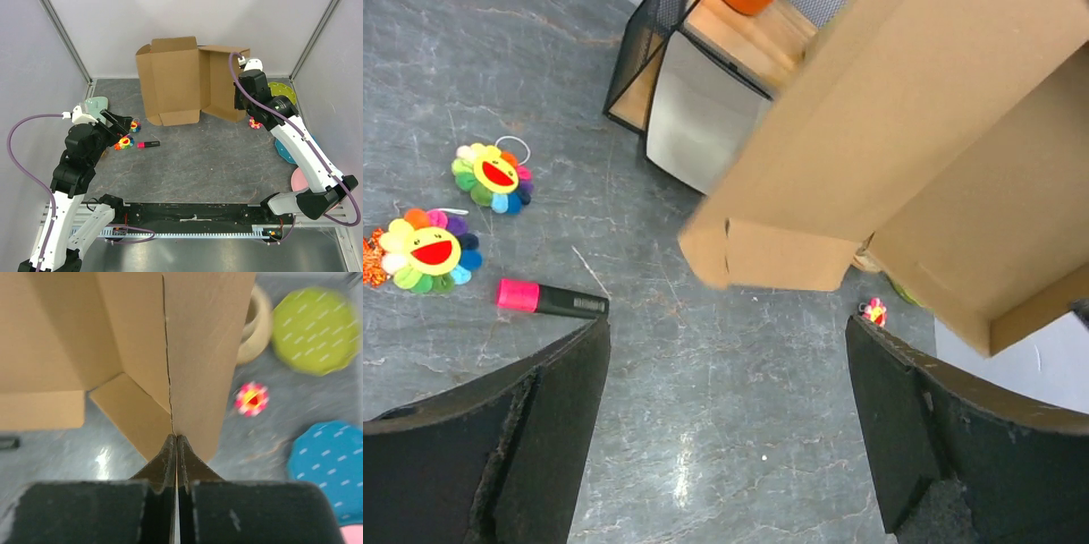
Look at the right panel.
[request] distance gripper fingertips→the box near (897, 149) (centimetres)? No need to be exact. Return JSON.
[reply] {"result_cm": 28}
